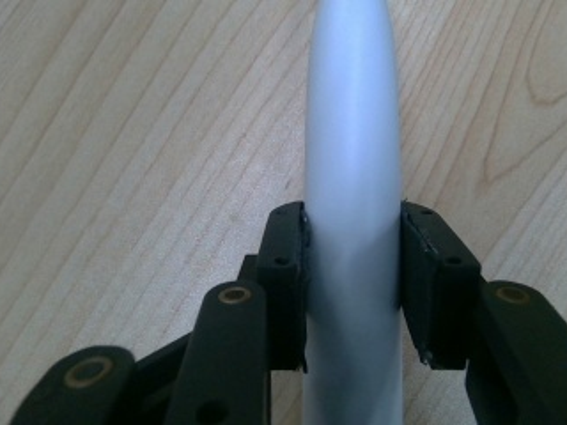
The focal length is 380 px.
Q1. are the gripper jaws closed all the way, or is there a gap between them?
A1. gap between them

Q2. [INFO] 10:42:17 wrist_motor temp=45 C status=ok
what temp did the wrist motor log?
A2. 45 C

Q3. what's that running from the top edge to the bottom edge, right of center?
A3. It's a long, smooth, whitish object with a rounded, tapering shape.

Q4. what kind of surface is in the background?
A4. It's a light surface with a wood grain pattern.

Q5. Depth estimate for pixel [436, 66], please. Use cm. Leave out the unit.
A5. 10.9

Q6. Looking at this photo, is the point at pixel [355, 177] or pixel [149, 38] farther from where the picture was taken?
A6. pixel [149, 38]

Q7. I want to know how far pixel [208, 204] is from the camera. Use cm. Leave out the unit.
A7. 11.3

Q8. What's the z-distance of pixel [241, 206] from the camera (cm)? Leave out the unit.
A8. 11.2

